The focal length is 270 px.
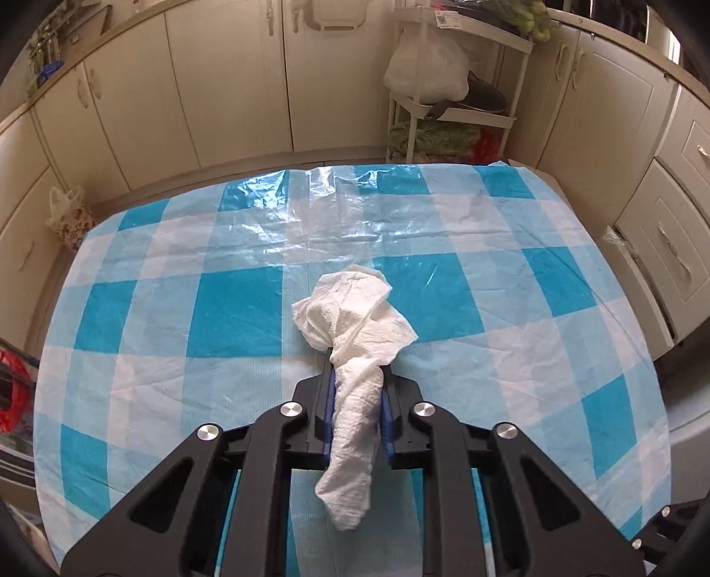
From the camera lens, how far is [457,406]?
0.114 m

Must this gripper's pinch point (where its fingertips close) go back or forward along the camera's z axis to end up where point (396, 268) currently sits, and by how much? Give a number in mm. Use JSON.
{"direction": "forward", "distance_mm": 26}

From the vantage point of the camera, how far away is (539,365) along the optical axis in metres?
0.123

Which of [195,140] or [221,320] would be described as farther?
[195,140]

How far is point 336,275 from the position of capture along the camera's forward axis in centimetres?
14.1

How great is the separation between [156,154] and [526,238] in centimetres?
114.4

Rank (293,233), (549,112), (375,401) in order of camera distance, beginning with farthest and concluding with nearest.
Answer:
1. (549,112)
2. (293,233)
3. (375,401)

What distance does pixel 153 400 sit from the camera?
4.18 inches

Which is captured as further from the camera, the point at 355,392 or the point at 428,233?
the point at 428,233

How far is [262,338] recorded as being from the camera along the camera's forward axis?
131 mm

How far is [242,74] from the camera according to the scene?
60.6 centimetres

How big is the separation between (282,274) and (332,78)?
2.724 ft

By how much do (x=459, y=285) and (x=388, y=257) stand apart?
0.046 meters

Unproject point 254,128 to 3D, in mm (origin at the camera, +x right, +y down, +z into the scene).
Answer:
(-339, -549, 781)

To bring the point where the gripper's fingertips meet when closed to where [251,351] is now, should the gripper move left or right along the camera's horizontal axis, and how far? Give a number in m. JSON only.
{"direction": "left", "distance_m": 0.050}

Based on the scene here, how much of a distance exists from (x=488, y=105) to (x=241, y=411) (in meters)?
0.913

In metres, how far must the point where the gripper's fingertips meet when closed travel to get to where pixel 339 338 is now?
0.022

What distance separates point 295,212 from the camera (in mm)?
180

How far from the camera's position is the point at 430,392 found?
0.118m

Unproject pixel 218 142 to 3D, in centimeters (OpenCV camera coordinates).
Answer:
(-48.3, -52.2, 79.0)

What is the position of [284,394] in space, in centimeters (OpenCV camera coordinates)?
(-3.1, 4.9, 11.6)

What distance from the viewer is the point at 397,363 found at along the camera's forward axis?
126mm

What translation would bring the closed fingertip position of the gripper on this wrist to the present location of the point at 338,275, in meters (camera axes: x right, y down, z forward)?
(-0.007, -0.042, 0.011)

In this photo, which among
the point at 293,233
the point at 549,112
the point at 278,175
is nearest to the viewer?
the point at 293,233

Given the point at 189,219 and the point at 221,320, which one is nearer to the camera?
the point at 221,320

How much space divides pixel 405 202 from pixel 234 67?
2.739 ft

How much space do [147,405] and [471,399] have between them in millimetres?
166
